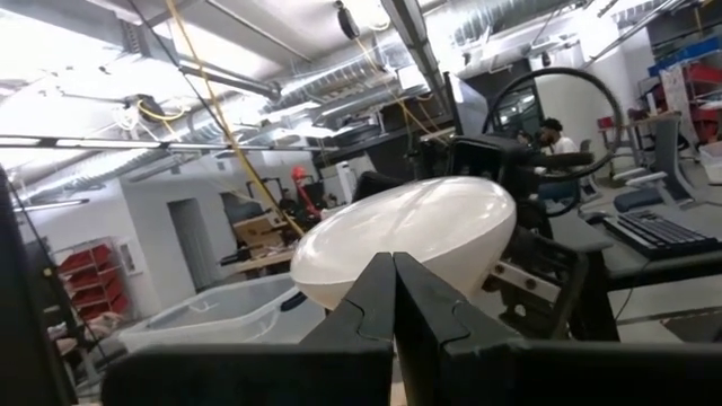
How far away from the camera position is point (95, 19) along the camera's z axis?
7.336 feet

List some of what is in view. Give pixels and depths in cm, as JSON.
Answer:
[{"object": "globe", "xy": [406, 231], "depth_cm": 14.7}]

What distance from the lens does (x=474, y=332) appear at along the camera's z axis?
6.1cm

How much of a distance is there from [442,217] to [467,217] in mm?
10

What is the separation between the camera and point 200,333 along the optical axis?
0.749 m

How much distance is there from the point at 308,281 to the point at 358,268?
0.067ft

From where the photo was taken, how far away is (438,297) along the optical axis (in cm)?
7.5

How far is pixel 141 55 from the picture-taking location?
8.248 feet

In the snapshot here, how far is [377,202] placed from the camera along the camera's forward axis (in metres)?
0.181

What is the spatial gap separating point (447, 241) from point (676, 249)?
1224 mm

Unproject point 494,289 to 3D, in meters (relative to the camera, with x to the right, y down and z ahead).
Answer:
(0.092, 0.058, 0.257)

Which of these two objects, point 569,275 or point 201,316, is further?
point 201,316

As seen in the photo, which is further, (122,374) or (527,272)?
(527,272)

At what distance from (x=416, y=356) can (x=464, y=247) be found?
5.9 cm

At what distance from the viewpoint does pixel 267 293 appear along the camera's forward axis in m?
1.065

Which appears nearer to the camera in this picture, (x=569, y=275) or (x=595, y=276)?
(x=569, y=275)

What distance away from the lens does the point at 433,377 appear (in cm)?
6.7

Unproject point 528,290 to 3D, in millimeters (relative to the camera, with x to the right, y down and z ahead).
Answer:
(106, 54, 235)
